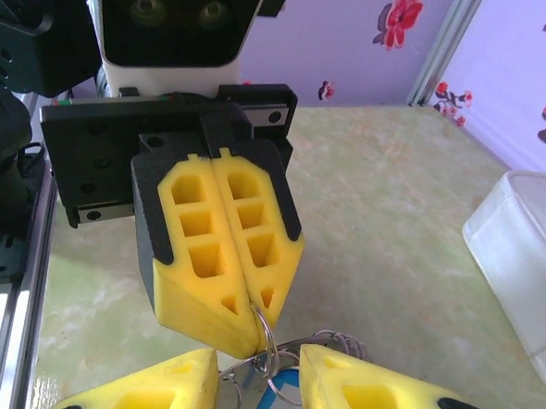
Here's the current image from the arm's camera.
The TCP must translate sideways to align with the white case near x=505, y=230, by 29 cm to the right.
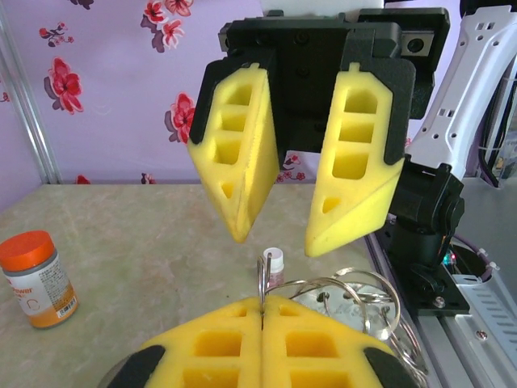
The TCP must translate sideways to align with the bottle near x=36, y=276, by 25 cm to the left.
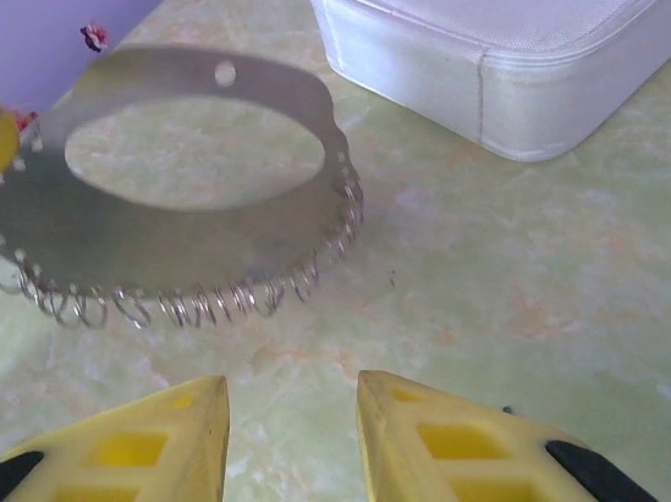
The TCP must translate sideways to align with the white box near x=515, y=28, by 14 cm to the right.
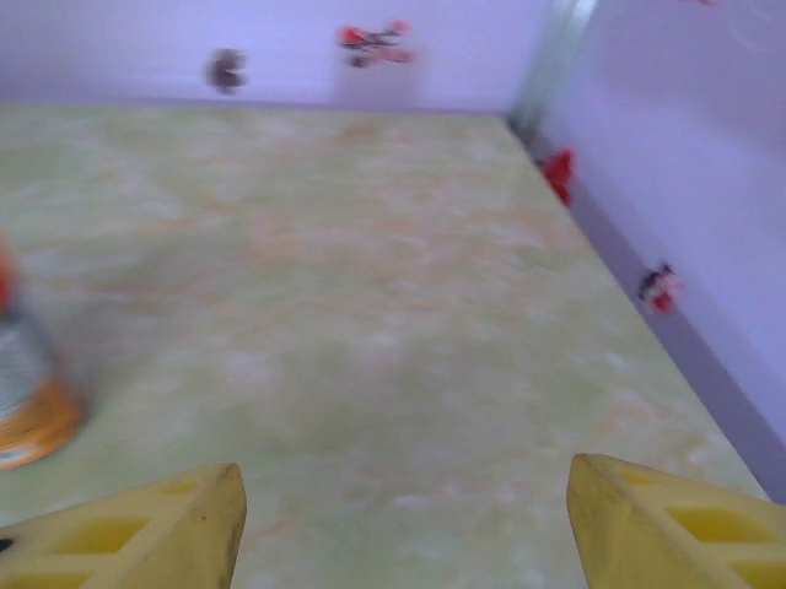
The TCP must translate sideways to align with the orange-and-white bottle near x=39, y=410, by 15 cm to the left.
